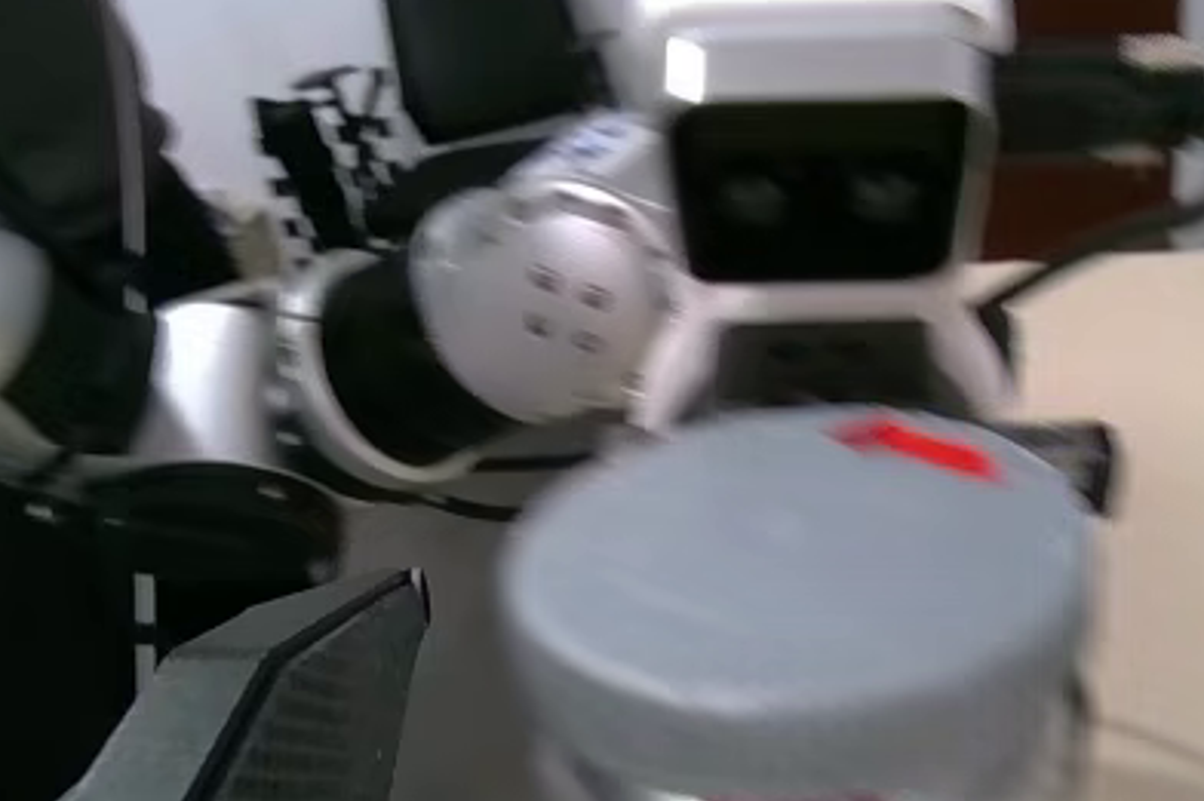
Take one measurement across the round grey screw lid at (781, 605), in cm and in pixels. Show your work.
Actual size ≈ 4.4 cm
Endpoints: (507, 628), (1086, 580)
Apparent size = √((1086 - 507)² + (628 - 580)²) = 581 px
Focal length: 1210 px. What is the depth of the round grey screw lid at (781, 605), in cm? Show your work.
Depth = focal length · actual size / apparent size = 1210 · 4.4 / 581 = 9.2 cm
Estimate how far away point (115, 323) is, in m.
0.314
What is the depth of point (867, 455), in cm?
10.6
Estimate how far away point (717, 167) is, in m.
0.159
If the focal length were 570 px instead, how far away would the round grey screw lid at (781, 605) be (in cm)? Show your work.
Depth = focal length · actual size / apparent size = 570 · 4.4 / 581 = 4.3 cm
